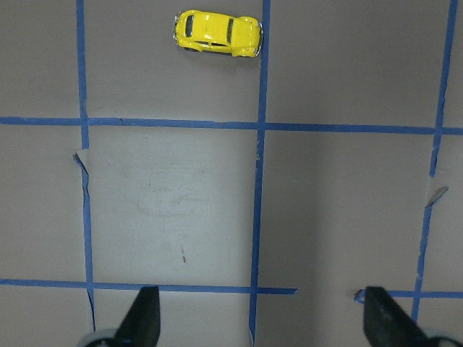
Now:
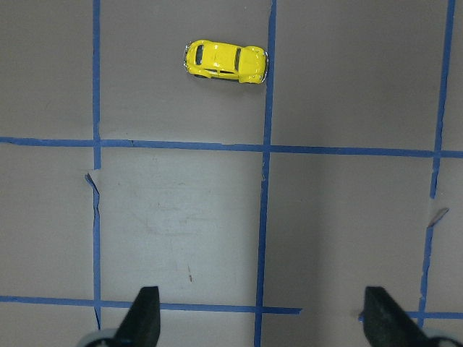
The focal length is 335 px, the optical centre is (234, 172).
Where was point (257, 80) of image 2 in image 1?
[251, 53]
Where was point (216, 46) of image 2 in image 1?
[207, 17]
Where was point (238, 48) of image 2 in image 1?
[230, 18]
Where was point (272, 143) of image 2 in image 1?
[267, 120]
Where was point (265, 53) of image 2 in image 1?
[260, 24]
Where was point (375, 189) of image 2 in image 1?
[373, 168]
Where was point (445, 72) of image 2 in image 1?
[449, 44]
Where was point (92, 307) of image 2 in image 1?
[84, 289]
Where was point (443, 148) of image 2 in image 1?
[444, 125]
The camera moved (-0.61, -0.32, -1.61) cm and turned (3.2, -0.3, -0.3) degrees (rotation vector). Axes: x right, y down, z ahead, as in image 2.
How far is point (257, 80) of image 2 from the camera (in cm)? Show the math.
Same point in image 1: (251, 53)
Lens distortion: small
Without the rotation = (251, 53) rotated by (-3.2, 0.3, 0.3) degrees = (253, 74)
Parallax in y = 74 - 80 = -6 px, too small to triangulate
Depth by eye ≈ 44.9 cm
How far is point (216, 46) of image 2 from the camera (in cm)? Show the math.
Same point in image 1: (207, 17)
Lens distortion: small
Without the rotation = (207, 17) rotated by (-3.2, 0.3, 0.3) degrees = (210, 39)
Parallax in y = 39 - 46 = -7 px, too small to triangulate
Depth by eye ≈ 43.4 cm
